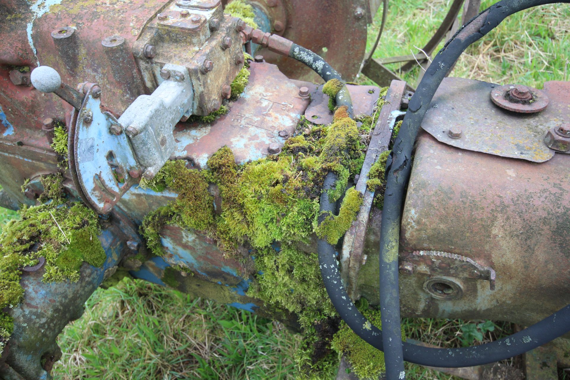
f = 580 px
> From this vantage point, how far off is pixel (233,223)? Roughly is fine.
around 93 cm
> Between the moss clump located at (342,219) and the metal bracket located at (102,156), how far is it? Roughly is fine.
around 36 cm
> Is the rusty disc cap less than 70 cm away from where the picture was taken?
no
